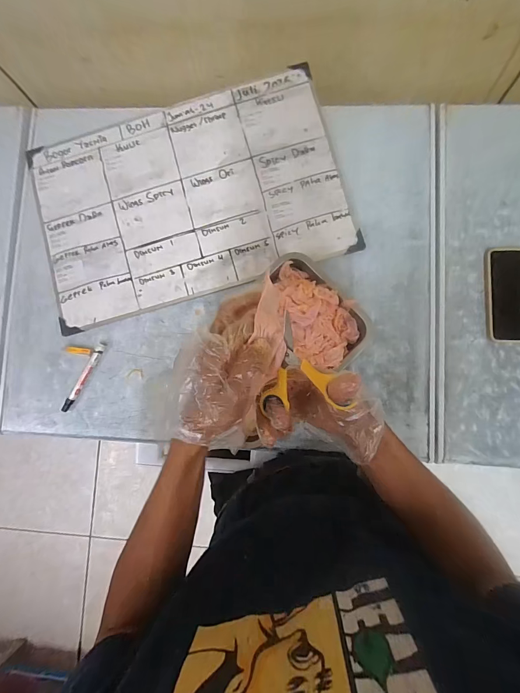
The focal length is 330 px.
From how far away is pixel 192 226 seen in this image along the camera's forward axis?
24.92 inches

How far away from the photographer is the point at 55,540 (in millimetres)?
1538

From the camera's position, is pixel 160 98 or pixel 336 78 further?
pixel 160 98

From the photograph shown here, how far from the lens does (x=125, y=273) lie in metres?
0.637

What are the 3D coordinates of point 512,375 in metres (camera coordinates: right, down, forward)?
(0.438, 0.051, 0.574)

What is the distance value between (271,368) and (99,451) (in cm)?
145.2

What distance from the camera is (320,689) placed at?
0.192 metres

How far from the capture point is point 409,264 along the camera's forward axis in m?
0.607

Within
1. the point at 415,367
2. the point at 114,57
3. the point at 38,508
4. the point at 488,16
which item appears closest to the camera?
the point at 415,367

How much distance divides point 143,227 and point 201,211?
0.389ft

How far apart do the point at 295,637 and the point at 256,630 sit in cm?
3.3

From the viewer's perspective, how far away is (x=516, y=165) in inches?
23.92

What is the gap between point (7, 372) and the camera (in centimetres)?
64.8

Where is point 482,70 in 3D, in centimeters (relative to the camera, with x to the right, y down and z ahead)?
(50.5, -62.5, 74.7)

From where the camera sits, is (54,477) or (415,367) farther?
(54,477)

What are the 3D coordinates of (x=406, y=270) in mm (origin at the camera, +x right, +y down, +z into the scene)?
(269, -140, 606)

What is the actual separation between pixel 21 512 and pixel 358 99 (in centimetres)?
203.7

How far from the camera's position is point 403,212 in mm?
616

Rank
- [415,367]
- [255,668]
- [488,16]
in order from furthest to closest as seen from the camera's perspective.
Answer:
[488,16]
[415,367]
[255,668]

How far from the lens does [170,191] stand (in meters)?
0.644

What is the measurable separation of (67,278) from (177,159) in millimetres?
317

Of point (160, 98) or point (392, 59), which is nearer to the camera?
point (392, 59)

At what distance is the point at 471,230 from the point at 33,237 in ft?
2.776
